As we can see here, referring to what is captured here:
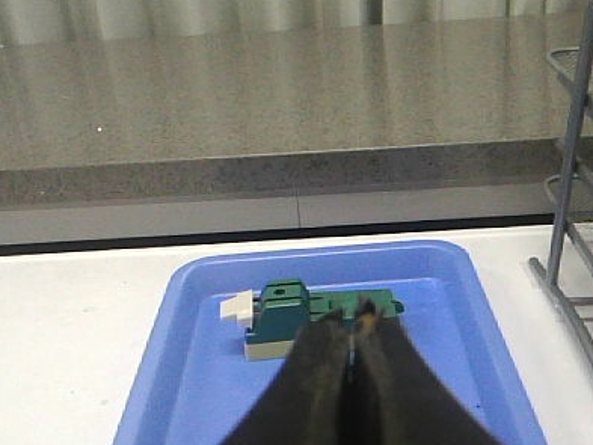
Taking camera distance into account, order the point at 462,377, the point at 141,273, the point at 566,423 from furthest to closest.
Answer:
the point at 141,273 → the point at 462,377 → the point at 566,423

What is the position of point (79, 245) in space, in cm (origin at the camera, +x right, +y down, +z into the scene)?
(-22.6, 2.3, 79.4)

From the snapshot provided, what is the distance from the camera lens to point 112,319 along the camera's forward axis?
2.183 ft

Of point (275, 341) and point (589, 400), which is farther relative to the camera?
point (275, 341)

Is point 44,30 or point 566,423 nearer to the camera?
point 566,423

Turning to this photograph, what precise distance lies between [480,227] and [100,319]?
15.00 inches

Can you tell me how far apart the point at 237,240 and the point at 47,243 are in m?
0.198

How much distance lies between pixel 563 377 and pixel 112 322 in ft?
1.235

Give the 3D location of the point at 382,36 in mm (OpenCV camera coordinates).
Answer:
(135, -291, 1146)

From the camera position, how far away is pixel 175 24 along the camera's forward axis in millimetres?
1259

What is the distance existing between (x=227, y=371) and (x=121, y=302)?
0.525ft

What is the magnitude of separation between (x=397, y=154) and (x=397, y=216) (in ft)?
0.240

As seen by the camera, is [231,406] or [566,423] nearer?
[566,423]

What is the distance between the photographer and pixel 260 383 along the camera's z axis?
0.556 meters

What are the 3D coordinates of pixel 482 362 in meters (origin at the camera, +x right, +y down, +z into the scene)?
(0.132, 0.100, 0.523)

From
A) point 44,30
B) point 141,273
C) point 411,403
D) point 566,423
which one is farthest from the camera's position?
point 44,30

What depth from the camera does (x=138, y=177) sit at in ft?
2.457

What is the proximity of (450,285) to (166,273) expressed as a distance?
0.274 metres

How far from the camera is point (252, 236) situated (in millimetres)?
779

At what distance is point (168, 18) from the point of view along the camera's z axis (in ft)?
4.145

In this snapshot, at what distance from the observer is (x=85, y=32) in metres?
1.304

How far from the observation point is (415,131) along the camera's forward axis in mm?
751

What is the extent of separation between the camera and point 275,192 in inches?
29.60
